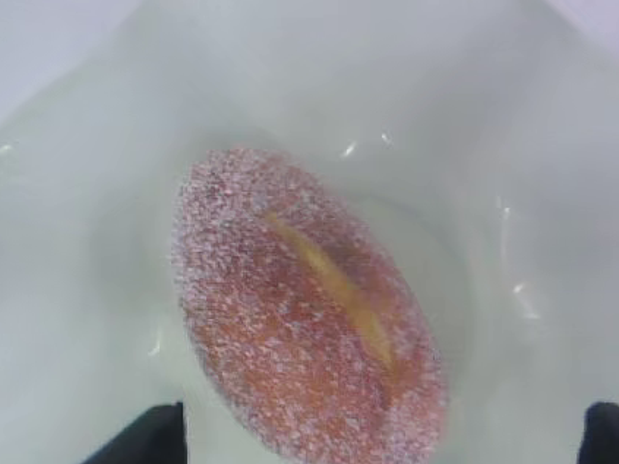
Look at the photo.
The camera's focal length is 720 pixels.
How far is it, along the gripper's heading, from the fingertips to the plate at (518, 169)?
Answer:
13.0 cm
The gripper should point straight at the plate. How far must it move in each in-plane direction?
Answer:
4.5 cm to the right; 1.8 cm up
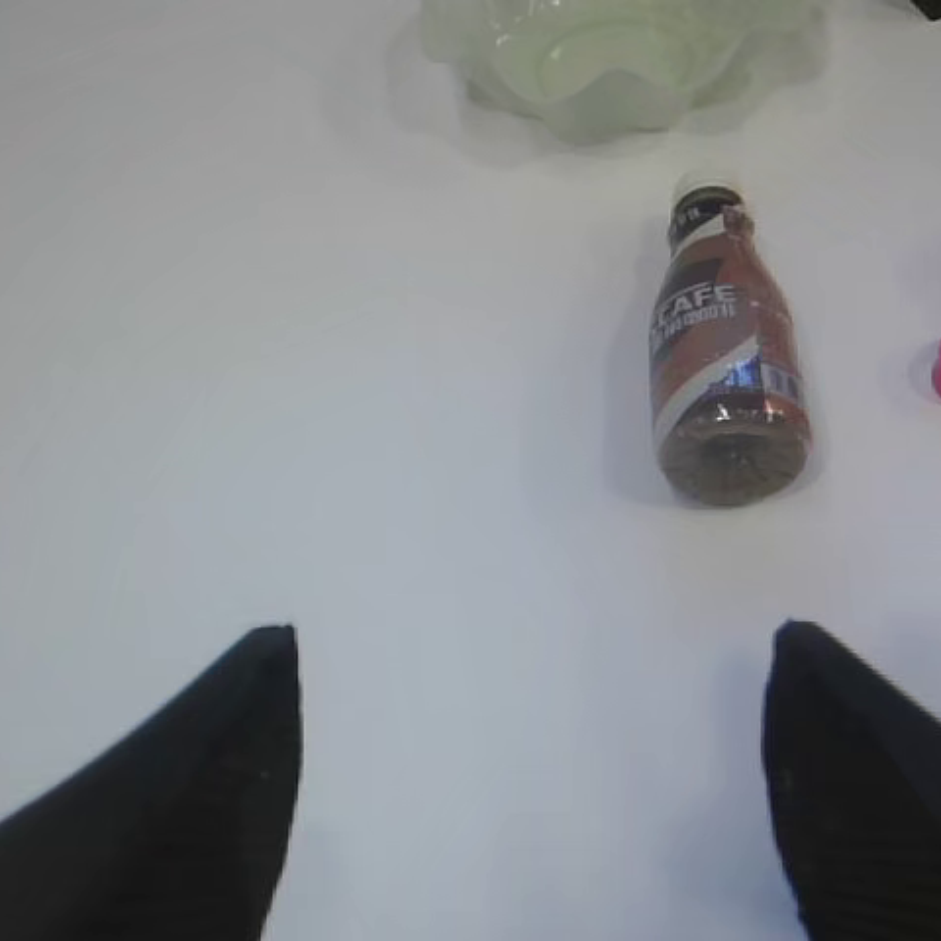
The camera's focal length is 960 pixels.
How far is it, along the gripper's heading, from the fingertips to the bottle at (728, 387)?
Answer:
23.1 cm
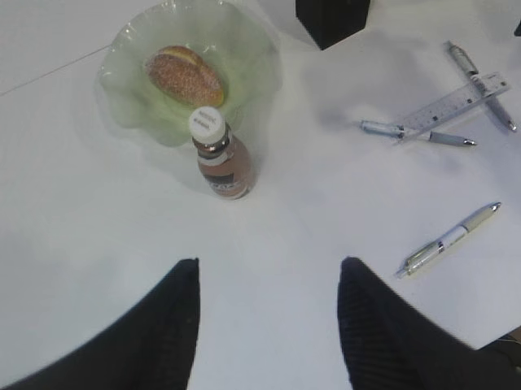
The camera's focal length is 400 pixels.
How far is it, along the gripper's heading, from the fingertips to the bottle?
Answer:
27.8 cm
